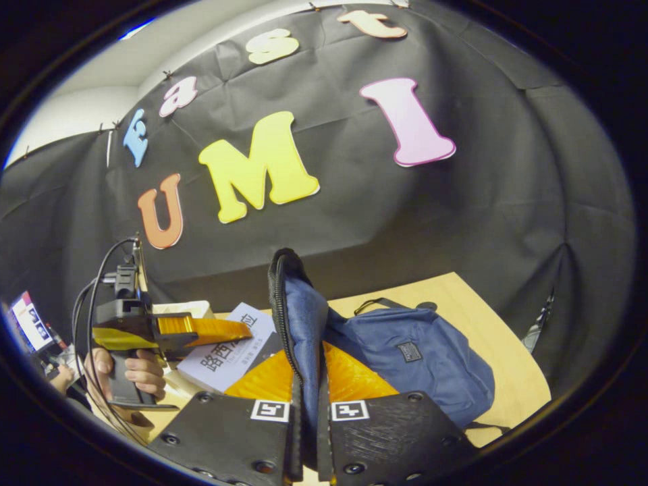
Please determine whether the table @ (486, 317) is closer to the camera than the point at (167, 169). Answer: Yes
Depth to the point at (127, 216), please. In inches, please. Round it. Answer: About 29 in
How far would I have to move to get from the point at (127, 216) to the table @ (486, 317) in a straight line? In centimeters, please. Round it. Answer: About 144 cm
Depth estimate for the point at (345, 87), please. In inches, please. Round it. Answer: About 18 in
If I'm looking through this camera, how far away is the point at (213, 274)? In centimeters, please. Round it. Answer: About 69 cm
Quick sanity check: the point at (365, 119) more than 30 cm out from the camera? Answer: Yes
